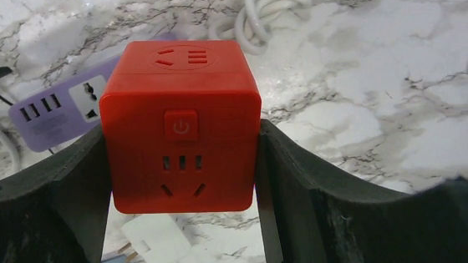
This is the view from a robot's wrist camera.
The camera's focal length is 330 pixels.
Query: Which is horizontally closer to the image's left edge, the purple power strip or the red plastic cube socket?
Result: The purple power strip
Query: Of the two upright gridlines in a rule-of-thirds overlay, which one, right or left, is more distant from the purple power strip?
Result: Right
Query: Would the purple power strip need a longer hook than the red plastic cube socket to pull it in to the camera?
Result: Yes
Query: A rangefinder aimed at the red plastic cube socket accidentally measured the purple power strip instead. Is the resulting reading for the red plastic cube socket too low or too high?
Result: Too high
